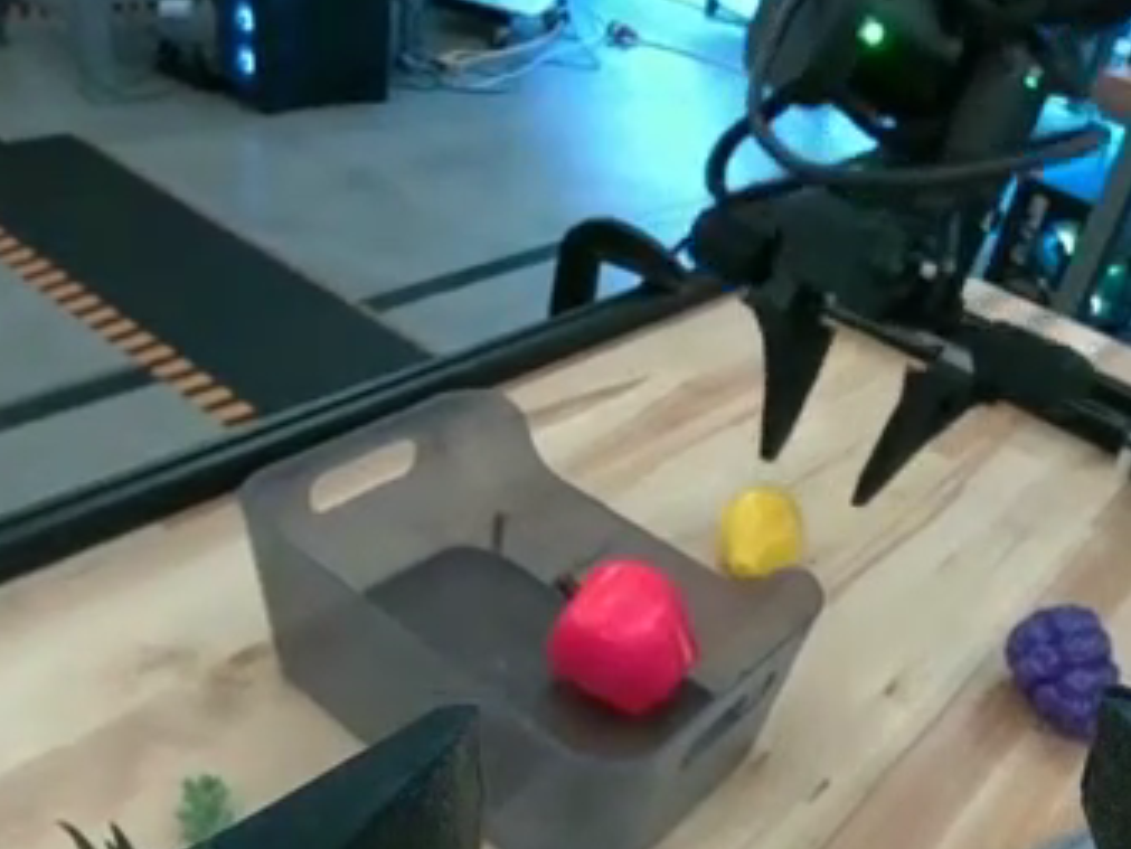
**Would a ruler show the red toy fruit near x=619, y=635 as wider than 1.2 inches? (yes/no)**
Yes

**From this vantage point, how far off is the red toy fruit near x=619, y=635?**
~16.8 inches

